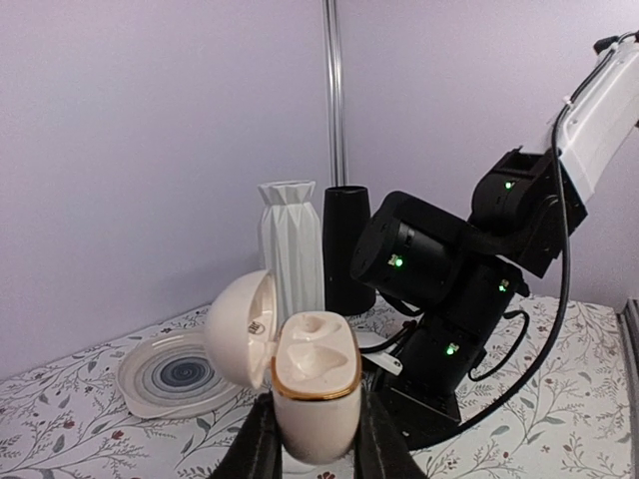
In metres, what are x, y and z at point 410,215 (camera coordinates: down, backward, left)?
(-0.013, -0.211, -0.060)

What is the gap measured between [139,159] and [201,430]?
1.398 feet

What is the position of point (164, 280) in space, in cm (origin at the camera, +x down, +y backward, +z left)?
(8.2, -56.8, 27.4)

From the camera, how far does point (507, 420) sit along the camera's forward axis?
0.960ft

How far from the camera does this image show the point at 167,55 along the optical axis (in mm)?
509

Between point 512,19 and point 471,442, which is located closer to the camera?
point 471,442

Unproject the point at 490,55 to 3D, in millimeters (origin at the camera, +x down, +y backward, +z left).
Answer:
(-377, -582, -365)

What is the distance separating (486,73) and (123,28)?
0.700m

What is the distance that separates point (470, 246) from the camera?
0.695 ft

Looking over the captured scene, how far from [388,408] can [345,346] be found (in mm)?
156

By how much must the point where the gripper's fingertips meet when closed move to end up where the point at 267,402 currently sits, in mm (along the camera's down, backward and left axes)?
(-9, 15, 13)

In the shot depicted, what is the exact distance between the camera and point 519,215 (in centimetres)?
19.6

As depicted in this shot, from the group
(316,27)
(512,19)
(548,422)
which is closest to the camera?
(548,422)

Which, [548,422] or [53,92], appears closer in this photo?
[548,422]

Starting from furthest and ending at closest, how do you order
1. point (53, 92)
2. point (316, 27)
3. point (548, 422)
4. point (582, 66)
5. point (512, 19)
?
point (316, 27), point (512, 19), point (582, 66), point (53, 92), point (548, 422)

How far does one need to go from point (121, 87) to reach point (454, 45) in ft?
2.192

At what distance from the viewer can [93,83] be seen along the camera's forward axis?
421 millimetres

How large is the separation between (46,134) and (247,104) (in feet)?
1.305

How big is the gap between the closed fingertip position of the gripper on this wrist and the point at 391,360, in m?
0.160

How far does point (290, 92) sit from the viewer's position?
0.746 metres

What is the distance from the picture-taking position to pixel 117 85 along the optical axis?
0.454 meters

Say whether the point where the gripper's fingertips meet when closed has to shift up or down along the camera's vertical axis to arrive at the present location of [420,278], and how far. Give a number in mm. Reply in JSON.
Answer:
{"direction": "up", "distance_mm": 24}

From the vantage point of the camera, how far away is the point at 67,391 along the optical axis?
13.67 inches

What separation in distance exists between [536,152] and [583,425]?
0.298 meters

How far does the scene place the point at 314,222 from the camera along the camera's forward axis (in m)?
0.410

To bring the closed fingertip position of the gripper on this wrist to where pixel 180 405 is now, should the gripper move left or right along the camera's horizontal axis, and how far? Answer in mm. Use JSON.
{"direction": "left", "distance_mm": 158}

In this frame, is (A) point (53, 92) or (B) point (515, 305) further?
(B) point (515, 305)
